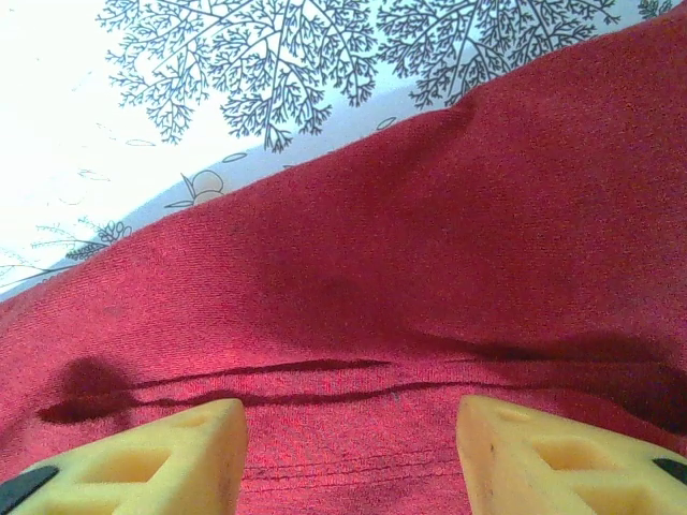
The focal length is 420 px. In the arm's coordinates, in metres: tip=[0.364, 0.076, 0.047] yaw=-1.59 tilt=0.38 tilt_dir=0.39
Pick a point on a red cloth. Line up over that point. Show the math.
Red cloth: at (490, 247)
Spot straight below the gripper: (364, 377)
Offset right in the image ≈ 0.033 m
Offset up in the image ≈ 0.037 m
Image right, in the arm's axes = (cos(yaw), sin(yaw)) = (cos(-1.59), sin(-1.59)) = (-0.019, -1.000)
Image up, in the arm's axes = (-sin(yaw), cos(yaw)) = (1.000, -0.019)
Move = offset right * image right + offset up * image up = 0.033 * (-0.019, -1.000) + 0.037 * (1.000, -0.019) = (0.036, -0.034) m
Goal = tip + move = (0.364, 0.076) + (0.036, -0.034) = (0.400, 0.042) m
Distance to move = sqrt(0.036^2 + (-0.034)^2) = 0.050 m
Already lined up (within 0.02 m)? 0.050 >= 0.02, so no
